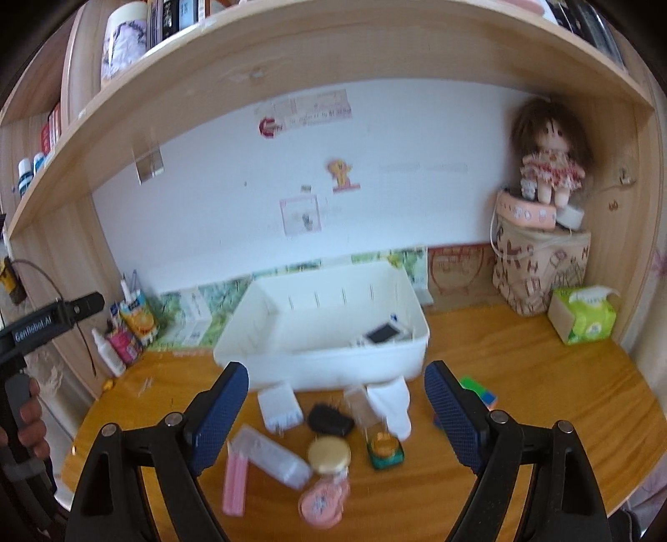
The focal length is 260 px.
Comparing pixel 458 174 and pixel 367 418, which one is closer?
pixel 367 418

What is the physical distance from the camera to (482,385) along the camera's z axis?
31.7 centimetres

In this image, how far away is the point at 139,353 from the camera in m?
0.517

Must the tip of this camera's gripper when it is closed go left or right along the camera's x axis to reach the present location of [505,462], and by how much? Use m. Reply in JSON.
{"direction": "right", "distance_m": 0.045}

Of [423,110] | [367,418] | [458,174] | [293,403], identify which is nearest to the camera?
[367,418]

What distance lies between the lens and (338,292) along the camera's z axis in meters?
0.548

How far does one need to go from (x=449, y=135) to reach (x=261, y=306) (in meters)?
0.516

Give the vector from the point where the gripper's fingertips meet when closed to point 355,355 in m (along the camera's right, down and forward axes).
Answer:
(0.022, 0.040, 0.190)

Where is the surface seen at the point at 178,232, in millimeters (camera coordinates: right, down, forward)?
(-354, -140, 483)

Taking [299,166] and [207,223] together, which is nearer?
[299,166]

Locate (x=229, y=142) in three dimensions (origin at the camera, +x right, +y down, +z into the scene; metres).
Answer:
(-0.202, -0.286, 0.391)

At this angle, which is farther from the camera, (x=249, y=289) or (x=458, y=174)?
(x=249, y=289)

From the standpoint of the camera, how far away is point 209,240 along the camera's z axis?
1.626 ft

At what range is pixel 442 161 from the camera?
0.404 metres

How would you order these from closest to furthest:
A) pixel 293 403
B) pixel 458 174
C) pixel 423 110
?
pixel 293 403 → pixel 423 110 → pixel 458 174

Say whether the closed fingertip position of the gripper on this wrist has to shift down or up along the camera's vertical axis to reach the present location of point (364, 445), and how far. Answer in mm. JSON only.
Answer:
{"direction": "down", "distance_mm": 154}

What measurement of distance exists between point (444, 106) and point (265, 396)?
57.2 cm

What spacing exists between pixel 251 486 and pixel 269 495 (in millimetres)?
28

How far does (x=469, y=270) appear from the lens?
20.43 inches

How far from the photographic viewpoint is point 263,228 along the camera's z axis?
0.484m

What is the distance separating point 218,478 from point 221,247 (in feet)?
1.435

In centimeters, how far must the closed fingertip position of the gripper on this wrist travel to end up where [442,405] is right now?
5.8

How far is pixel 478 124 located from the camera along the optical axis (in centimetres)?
35.6

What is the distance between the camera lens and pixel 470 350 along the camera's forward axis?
37.8 cm

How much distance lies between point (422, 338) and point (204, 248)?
0.470m

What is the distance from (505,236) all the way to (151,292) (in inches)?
33.39

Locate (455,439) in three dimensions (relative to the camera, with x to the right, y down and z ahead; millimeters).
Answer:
(42, 51, 73)
